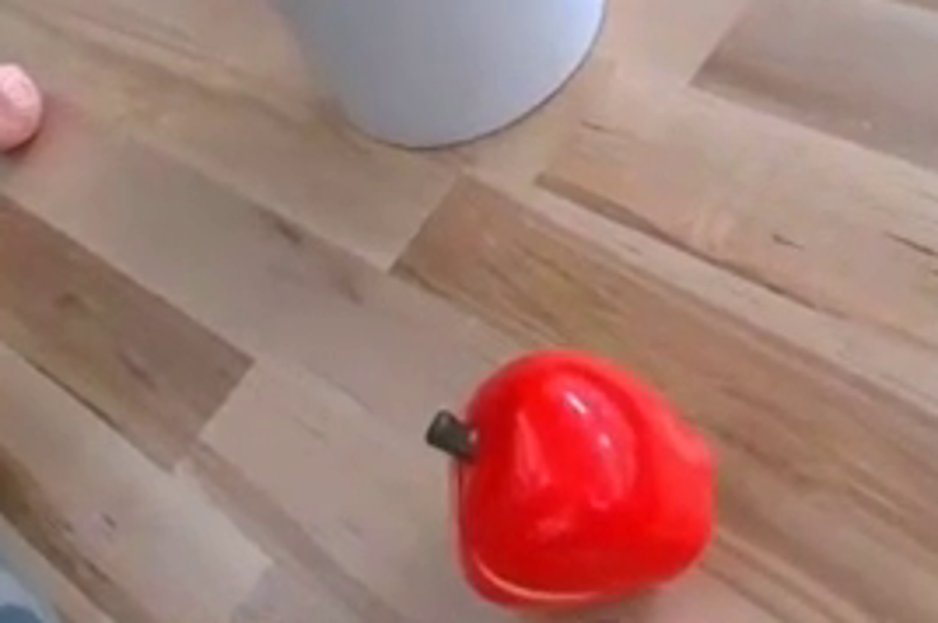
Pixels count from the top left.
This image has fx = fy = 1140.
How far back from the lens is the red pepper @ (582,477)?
Roughly 238 millimeters from the viewpoint.
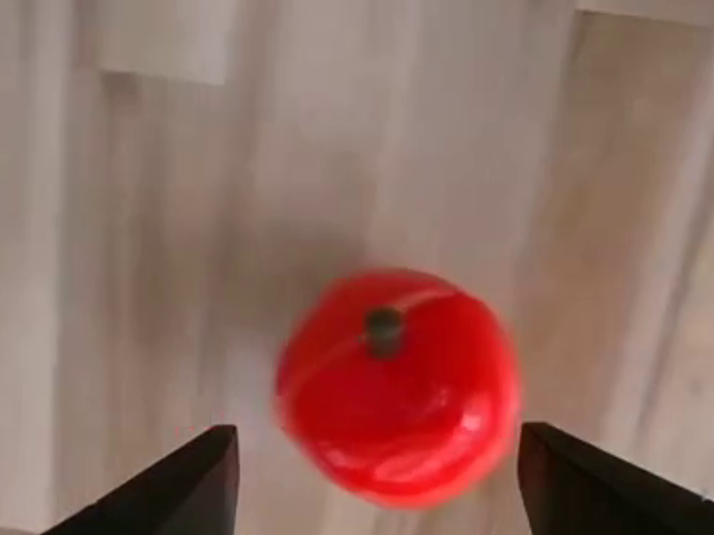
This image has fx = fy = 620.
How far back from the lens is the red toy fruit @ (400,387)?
Roughly 130 millimeters from the viewpoint.
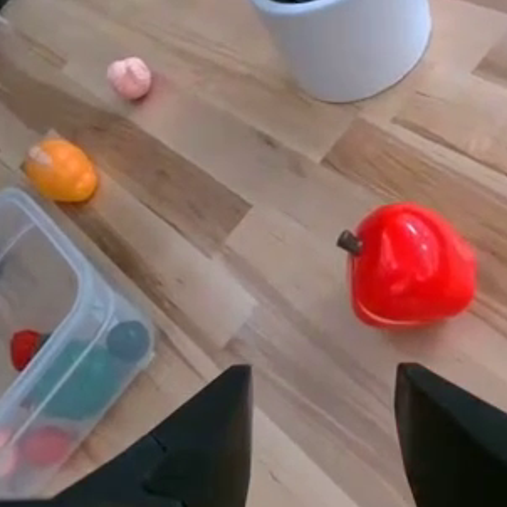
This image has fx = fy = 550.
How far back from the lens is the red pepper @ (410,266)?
Roughly 234 millimeters from the viewpoint.
